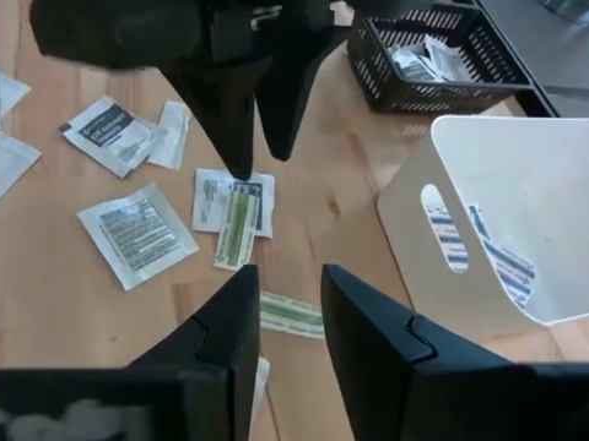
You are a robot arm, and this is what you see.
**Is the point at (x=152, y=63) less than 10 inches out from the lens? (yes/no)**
yes

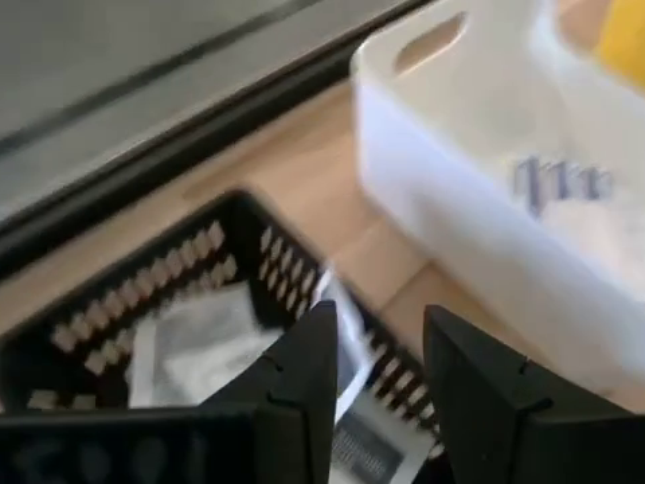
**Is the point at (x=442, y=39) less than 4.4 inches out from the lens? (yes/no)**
no

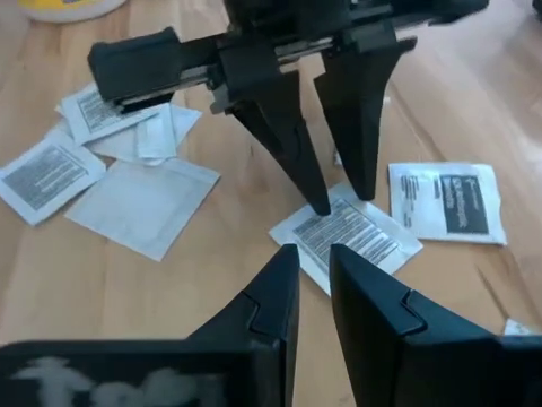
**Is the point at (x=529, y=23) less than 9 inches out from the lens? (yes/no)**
no

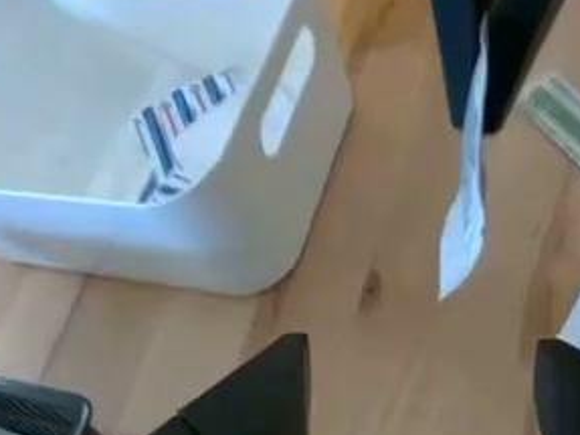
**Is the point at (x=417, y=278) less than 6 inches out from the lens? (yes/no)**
no

